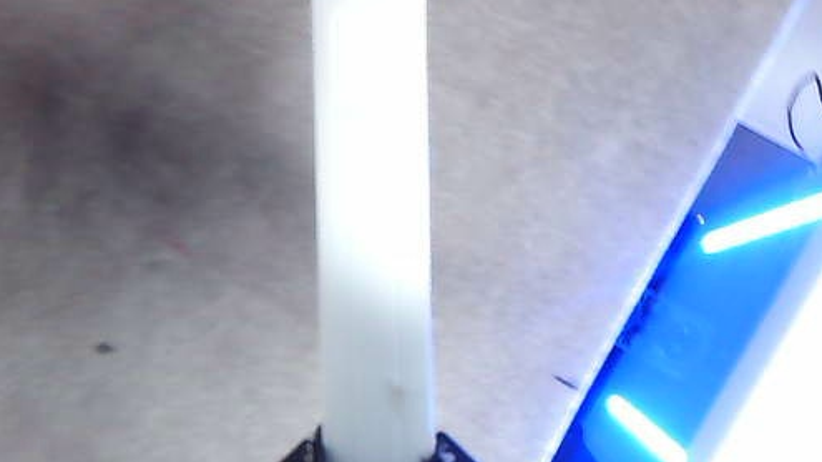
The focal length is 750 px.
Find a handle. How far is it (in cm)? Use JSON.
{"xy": [374, 240], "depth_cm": 11.4}
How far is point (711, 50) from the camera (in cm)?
25.3
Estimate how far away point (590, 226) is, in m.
0.256
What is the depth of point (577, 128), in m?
0.255
